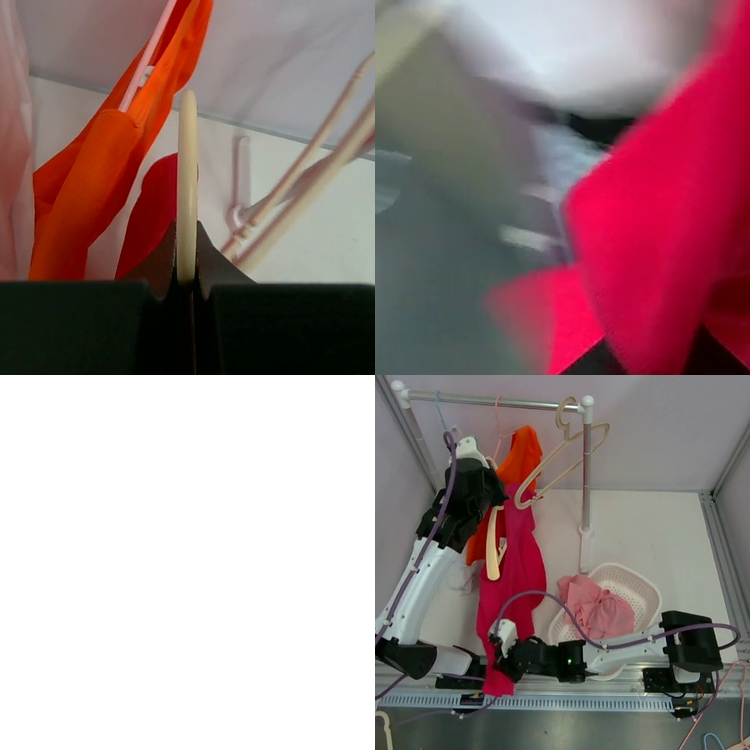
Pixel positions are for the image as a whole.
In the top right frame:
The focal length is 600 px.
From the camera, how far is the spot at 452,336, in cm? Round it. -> That's 33 cm.
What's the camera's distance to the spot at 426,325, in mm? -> Its depth is about 340 mm.
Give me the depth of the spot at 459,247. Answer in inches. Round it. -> Roughly 14 in from the viewpoint.
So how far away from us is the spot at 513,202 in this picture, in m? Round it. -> About 0.34 m from the camera.
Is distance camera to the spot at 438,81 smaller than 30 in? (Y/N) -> Y
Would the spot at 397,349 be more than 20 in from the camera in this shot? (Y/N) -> N
